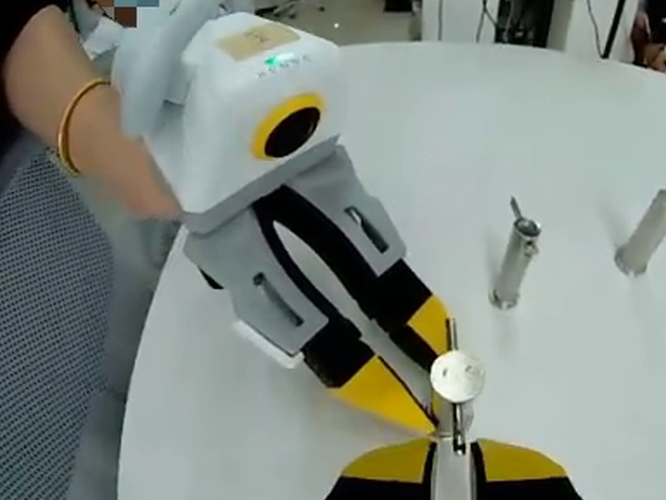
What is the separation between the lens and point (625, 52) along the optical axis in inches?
53.96

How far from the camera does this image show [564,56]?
1.365ft

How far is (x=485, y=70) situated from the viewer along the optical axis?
391 millimetres

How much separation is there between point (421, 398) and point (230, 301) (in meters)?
0.136

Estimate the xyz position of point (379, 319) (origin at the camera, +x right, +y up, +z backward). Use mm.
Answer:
(21, -31, -165)

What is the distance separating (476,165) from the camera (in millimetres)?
276

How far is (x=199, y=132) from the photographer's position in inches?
3.99

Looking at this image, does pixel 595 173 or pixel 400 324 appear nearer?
pixel 400 324

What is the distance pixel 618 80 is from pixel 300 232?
1.655 ft

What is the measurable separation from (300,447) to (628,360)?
0.192 m

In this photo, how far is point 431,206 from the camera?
25.4 cm

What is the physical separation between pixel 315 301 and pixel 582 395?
0.147 meters

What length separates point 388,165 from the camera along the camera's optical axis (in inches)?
11.51

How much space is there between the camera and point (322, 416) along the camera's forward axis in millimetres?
178

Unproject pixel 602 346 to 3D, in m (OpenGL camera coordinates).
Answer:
(0.151, -0.055, -0.163)

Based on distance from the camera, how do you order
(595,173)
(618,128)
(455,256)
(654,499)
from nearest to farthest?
(654,499) → (455,256) → (595,173) → (618,128)

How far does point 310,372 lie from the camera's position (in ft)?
0.639

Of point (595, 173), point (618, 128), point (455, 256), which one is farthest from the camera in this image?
point (618, 128)

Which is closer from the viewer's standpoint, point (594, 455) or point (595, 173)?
point (594, 455)

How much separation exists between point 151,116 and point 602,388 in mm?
243

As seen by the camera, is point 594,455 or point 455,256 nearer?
point 594,455

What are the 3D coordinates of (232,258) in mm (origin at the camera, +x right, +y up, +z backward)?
(-40, -3, -141)

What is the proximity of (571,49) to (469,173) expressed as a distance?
2012 millimetres
